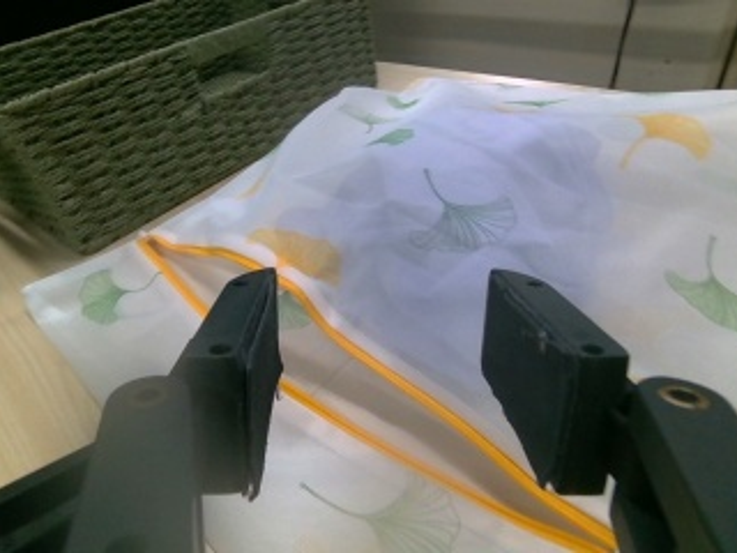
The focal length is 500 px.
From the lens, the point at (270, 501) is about eight inches away.
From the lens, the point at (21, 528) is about two inches away.
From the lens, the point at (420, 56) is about sixty-five inches away.
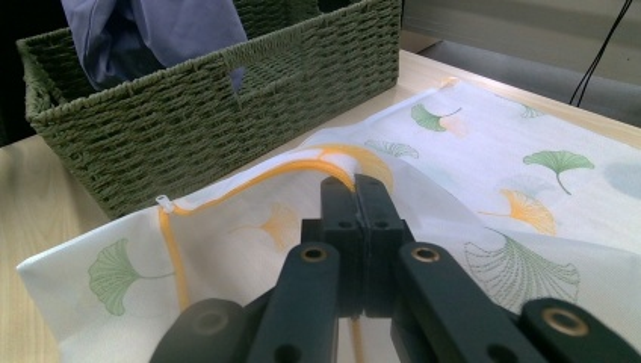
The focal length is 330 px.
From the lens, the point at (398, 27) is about sixteen inches away.
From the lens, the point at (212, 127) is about twelve inches away.
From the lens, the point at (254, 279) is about seven inches away.
